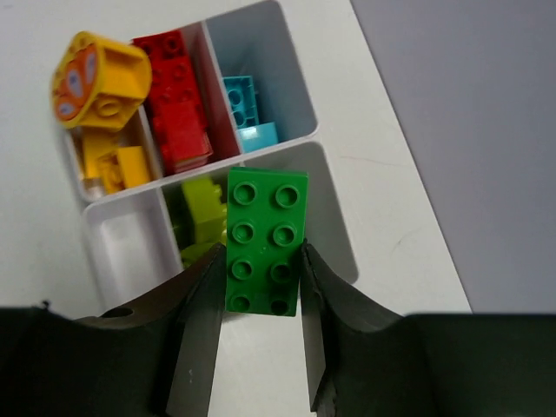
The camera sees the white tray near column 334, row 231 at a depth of 22.0 cm.
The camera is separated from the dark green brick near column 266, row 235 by 13.7 cm.
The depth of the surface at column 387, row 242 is 38.6 cm.
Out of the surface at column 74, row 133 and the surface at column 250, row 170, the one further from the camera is the surface at column 74, row 133.
